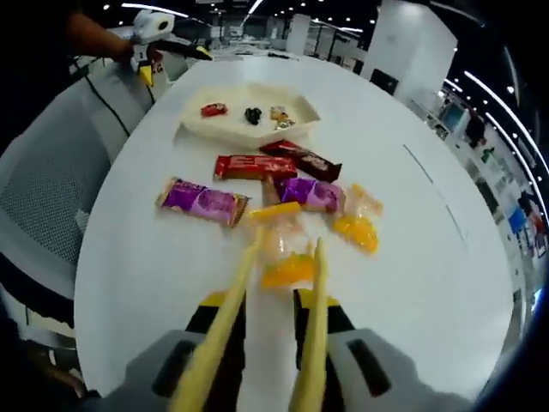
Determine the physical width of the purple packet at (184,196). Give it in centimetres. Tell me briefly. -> About 2.6 cm.
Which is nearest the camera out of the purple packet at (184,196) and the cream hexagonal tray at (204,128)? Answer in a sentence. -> I'd say the purple packet.
